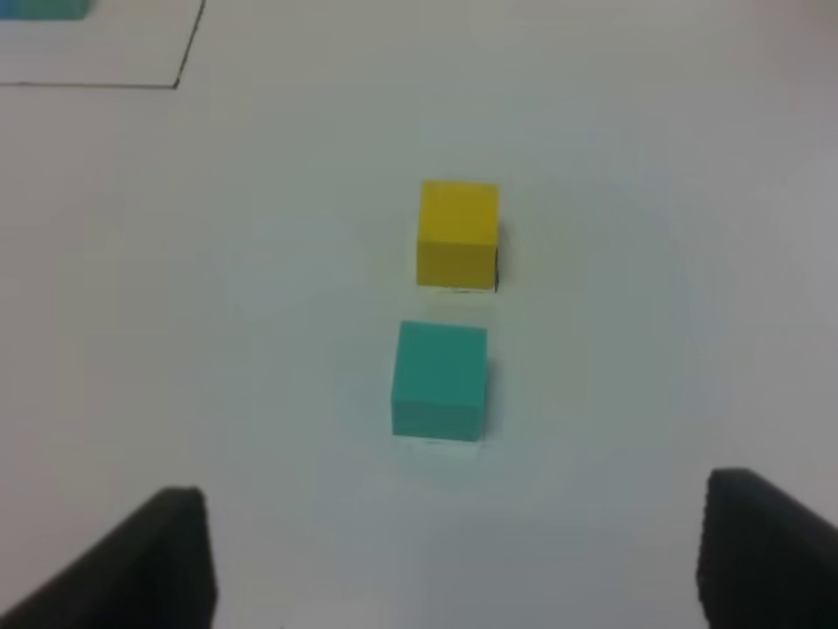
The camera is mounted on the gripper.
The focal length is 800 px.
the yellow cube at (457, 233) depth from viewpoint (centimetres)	39.9
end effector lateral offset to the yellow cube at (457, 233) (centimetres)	right 2.4
